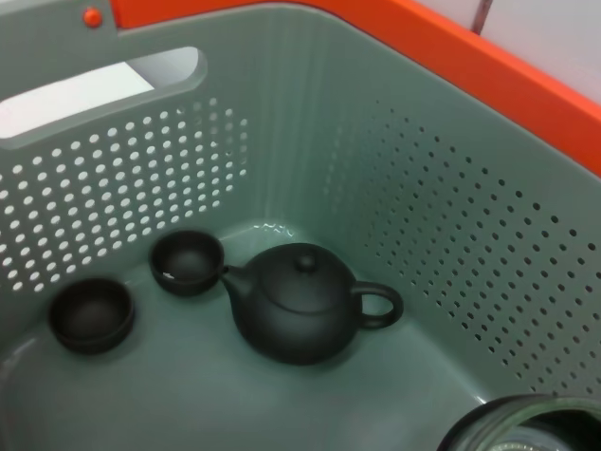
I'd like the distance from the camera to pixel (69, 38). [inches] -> ~9.9 in
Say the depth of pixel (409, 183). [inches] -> ~12.9 in
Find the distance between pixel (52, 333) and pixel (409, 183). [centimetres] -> ~23.1 cm
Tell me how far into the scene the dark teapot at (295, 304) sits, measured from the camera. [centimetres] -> ~34.1 cm
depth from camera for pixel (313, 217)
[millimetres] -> ~414 mm
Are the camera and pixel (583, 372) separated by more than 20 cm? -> yes
